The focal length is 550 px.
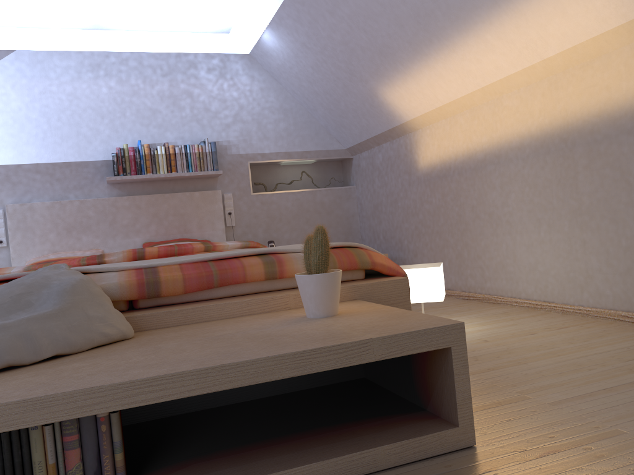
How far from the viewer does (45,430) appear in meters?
1.10

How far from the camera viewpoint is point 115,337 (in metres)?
1.52

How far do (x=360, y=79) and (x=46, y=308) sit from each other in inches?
123

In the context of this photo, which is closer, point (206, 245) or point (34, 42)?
point (206, 245)

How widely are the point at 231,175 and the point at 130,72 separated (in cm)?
119

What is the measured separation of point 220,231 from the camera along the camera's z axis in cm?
471

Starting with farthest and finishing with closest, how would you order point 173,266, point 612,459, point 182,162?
point 182,162 > point 173,266 > point 612,459

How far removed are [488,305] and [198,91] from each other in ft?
9.92

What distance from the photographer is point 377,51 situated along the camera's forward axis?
12.0 feet

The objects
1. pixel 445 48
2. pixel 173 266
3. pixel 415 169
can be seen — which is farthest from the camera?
pixel 415 169

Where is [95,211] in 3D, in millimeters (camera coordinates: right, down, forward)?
(-1766, -210, 4380)

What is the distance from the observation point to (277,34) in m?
4.32

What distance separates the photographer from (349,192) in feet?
17.2

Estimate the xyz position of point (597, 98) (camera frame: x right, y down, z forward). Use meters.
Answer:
(1.31, -0.65, 2.58)

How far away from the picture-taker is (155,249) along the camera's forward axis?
3.56 meters

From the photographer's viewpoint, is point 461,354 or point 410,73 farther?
point 410,73

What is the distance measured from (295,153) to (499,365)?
11.1ft

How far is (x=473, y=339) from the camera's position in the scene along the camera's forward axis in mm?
2486

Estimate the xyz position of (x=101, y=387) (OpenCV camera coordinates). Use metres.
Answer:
(-0.41, 0.29, 1.06)

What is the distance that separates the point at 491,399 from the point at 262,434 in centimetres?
72

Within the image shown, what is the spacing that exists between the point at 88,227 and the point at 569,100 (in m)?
3.53

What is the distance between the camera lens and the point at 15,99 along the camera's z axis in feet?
14.1

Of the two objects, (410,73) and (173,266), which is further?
(410,73)
